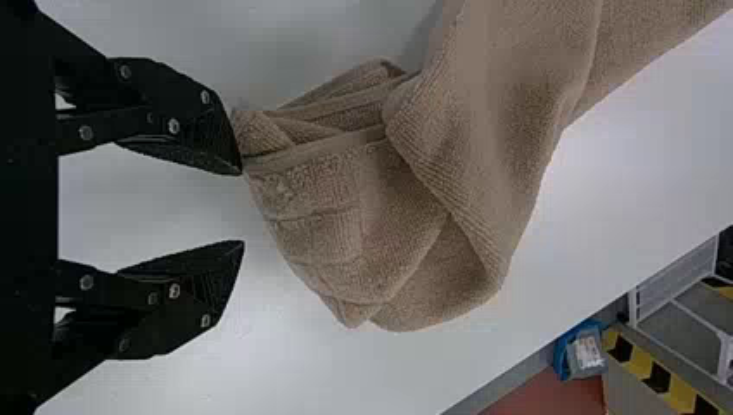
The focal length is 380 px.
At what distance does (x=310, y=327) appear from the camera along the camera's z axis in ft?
1.009

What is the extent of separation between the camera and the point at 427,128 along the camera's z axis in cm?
20.2

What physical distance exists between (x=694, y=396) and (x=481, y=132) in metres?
2.121

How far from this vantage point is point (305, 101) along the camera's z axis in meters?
0.228

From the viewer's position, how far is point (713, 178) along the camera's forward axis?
0.410 m

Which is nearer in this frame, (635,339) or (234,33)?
(234,33)

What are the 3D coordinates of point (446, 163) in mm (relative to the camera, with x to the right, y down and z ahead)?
(42, -24, 209)

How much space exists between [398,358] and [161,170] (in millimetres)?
257

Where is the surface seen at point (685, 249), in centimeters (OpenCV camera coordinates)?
(37.2, 5.2, 44.1)

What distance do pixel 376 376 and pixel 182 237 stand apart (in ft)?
0.707

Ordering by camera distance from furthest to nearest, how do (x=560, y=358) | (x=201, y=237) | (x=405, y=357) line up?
(x=560, y=358) > (x=405, y=357) > (x=201, y=237)

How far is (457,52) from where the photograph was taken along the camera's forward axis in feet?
0.690

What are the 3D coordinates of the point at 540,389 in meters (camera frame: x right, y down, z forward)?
(0.907, 0.993, 2.009)

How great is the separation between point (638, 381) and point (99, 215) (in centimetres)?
233.1

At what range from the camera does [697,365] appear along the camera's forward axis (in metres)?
1.681

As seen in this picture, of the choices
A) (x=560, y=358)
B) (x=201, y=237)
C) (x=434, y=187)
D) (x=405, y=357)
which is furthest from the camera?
(x=560, y=358)

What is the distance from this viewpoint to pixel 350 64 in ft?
0.793

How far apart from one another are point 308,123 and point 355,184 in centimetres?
4.2

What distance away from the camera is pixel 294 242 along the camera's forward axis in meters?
0.210

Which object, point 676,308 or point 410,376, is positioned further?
point 676,308

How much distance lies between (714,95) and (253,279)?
46.0cm

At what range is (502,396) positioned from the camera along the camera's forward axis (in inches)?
75.10

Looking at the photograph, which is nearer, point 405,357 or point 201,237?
point 201,237
